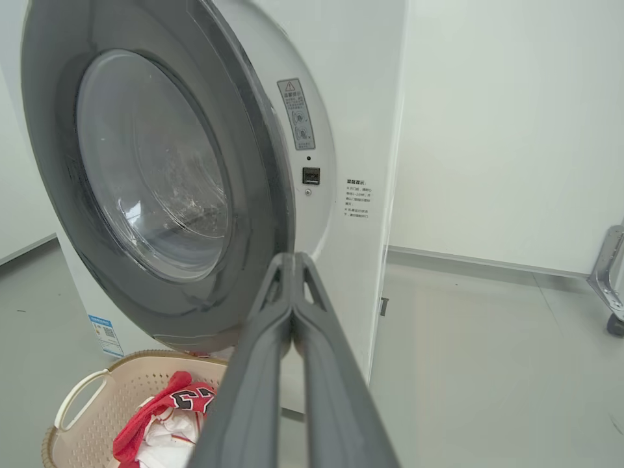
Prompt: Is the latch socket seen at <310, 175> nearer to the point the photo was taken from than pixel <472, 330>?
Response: yep

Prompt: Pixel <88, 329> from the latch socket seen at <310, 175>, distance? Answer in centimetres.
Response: ~76.7 centimetres

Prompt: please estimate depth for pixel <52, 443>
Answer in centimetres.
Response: ~35.2 centimetres

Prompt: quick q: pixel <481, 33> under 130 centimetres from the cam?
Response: yep

